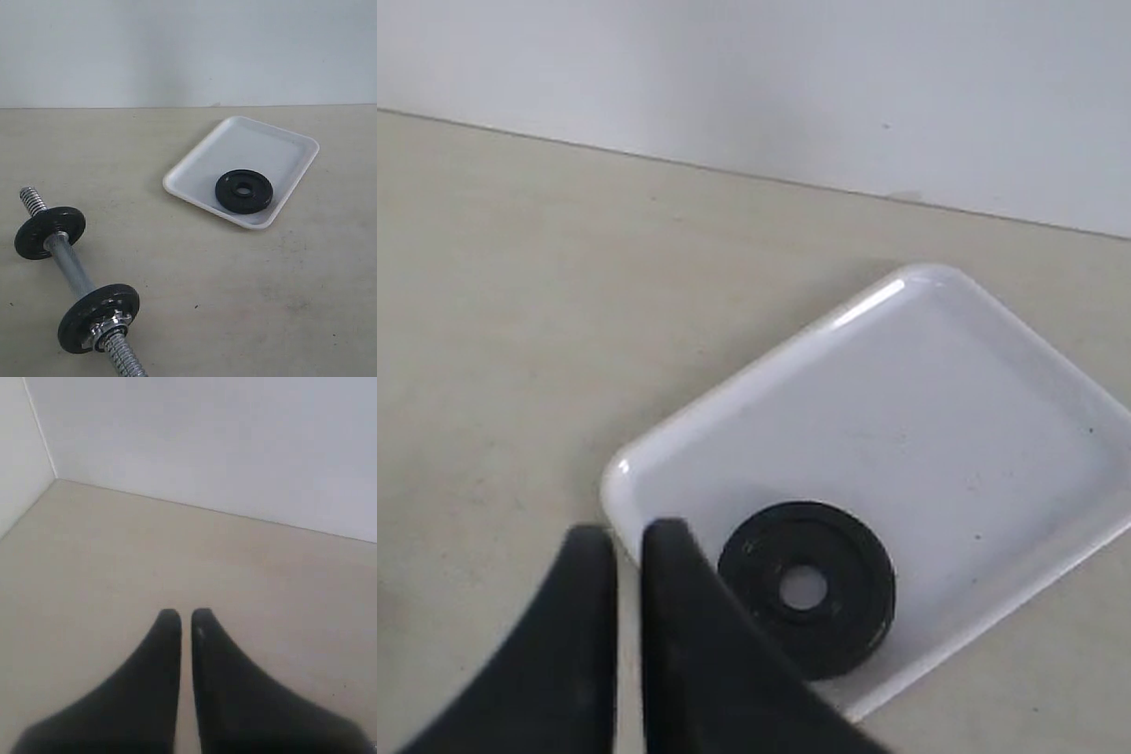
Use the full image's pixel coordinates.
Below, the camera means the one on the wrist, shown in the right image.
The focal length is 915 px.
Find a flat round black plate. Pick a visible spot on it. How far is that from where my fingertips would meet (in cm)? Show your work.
Where the fingertips would meet: at (620, 584), depth ≈ 12.0 cm
Flat round black plate: at (807, 589), depth ≈ 49.5 cm
Forward = object depth - fingertip depth = 49.5 - 12.0 = 37.5 cm
Right of the fingertips ≈ 9.9 cm
Down from the fingertips ≈ 10.2 cm
Total distance = sqrt(forward^2 + right^2 + down^2) = sqrt(37.5^2 + 9.9^2 + 10.2^2) = 40.1 cm
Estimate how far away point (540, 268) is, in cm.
69.4
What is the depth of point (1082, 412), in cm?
51.6
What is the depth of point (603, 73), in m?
0.669
